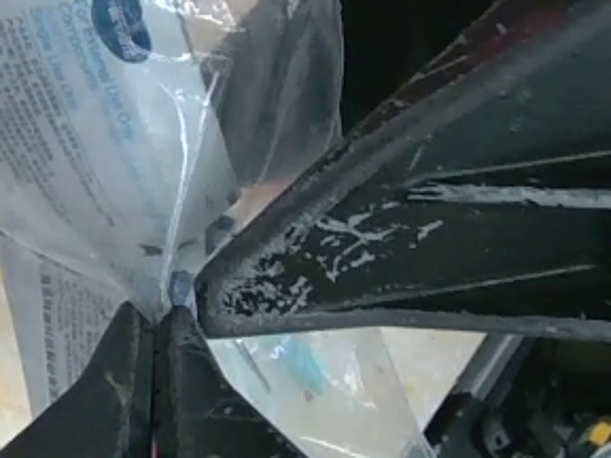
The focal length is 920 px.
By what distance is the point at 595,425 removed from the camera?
1.924 ft

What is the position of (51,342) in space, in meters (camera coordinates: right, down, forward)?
(-0.043, 0.019, 0.152)

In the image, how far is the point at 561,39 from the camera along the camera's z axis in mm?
122

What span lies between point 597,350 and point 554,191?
0.459m

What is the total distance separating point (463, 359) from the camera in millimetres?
554

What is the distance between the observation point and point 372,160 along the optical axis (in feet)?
0.429

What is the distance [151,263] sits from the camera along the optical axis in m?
0.133

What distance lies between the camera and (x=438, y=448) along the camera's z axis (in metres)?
0.519

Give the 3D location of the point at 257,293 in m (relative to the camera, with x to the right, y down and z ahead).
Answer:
(-0.008, 0.010, 0.138)

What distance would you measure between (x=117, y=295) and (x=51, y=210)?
0.66 inches

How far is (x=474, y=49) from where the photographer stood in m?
0.128

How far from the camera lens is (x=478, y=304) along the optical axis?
15.0cm

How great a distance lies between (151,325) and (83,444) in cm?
4.6

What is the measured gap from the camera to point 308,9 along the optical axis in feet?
0.448

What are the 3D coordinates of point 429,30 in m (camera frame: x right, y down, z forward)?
(0.022, -0.036, 0.171)

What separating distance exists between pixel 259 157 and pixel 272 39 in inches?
0.70
